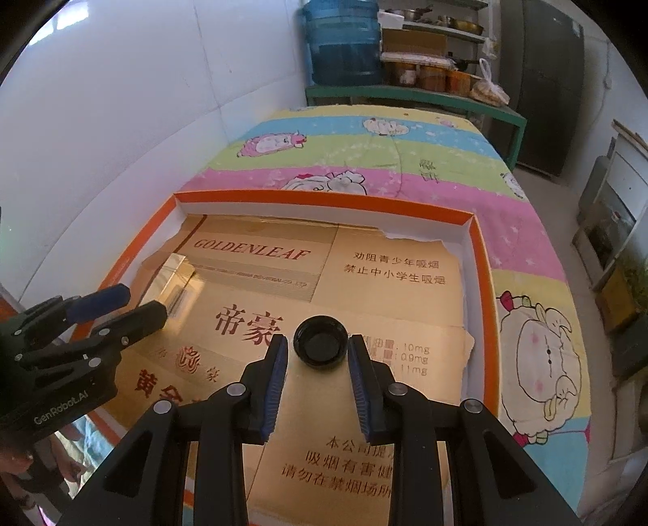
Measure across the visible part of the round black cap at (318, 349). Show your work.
True size ≈ 3.0 cm
Edges: (315, 368), (324, 315)
Size in the image = √((324 − 315)² + (368 − 315)²) = 54 px
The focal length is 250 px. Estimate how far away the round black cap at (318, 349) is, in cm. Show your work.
Distance = focal length × true size ÷ size in the image = 250 × 3.0 ÷ 54 = 13.9 cm
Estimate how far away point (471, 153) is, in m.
0.313
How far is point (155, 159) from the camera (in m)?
0.273
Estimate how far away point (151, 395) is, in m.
0.131
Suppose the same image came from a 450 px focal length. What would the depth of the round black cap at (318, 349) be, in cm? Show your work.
Distance = focal length × true size ÷ size in the image = 450 × 3.0 ÷ 54 = 25.0 cm
